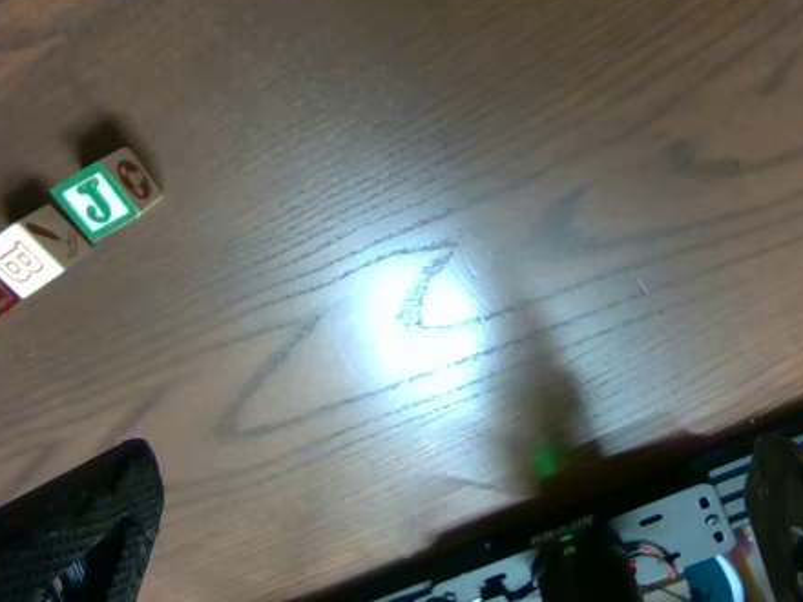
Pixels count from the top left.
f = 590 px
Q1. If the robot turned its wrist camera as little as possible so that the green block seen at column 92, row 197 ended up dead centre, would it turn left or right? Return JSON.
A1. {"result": "left"}

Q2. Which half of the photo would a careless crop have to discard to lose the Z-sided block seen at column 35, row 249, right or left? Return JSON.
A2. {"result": "left"}

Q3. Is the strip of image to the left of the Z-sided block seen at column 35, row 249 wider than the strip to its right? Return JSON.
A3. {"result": "no"}

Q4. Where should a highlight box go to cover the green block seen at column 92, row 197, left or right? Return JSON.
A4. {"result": "left"}

